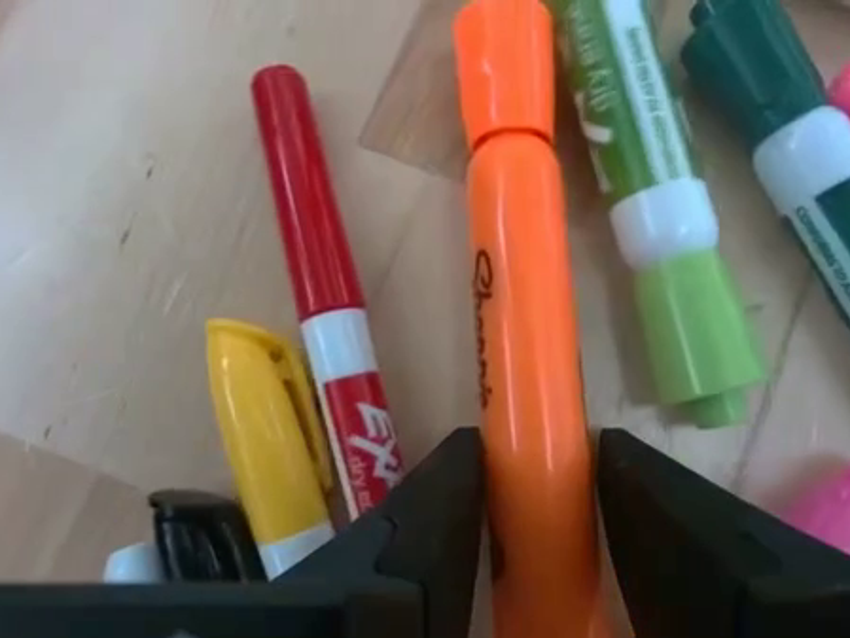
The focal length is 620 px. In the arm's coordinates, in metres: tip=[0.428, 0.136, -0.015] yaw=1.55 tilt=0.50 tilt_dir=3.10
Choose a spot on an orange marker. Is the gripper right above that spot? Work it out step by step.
Orange marker: pixel (512, 324)
Where the gripper would land: (538, 448)
Gap right in the image ≈ -0.006 m
Gap up in the image ≈ 0.019 m
Image right, in the arm's axes = (cos(yaw), sin(yaw)) = (cos(1.55), sin(1.55)) = (0.021, 1.000)
Image up, in the arm's axes = (-sin(yaw), cos(yaw)) = (-1.000, 0.021)
Move = gap right · image right + gap up · image up = -0.006 · (0.021, 1.000) + 0.019 · (-1.000, 0.021) = (-0.019, -0.006) m
Target = tip + move = (0.428, 0.136) + (-0.019, -0.006) = (0.409, 0.130) m
Distance to move = √((-0.019)² + (-0.006)²) = 0.01992 m
Lined up (within 0.02 m)? 0.01992 < 0.02, so yes
